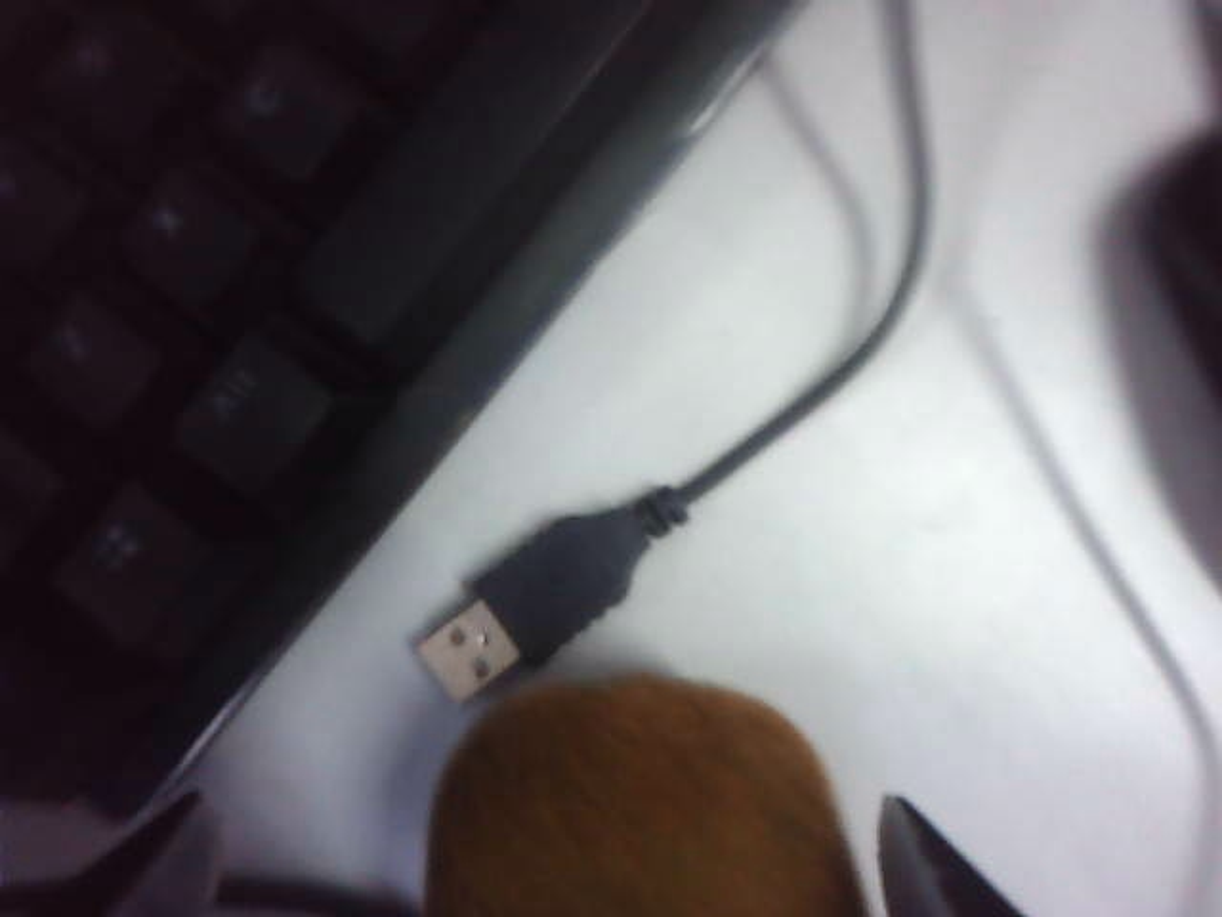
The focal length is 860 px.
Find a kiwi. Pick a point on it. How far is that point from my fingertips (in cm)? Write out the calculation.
Where the fingertips would meet: at (542, 808), depth: about 9.5 cm
Kiwi: at (638, 805), depth: about 10.3 cm
Forward = object depth - fingertip depth = 10.3 - 9.5 = 0.8 cm
Right of the fingertips: about 1.1 cm
Down from the fingertips: about 0.3 cm
Total distance = sqrt(forward^2 + right^2 + down^2) = sqrt(0.8^2 + 1.1^2 + 0.3^2) = 1.4 cm
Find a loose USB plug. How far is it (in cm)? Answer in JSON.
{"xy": [516, 610], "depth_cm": 13.2}
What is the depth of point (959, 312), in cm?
13.8
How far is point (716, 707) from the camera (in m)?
0.116
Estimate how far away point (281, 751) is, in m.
0.137
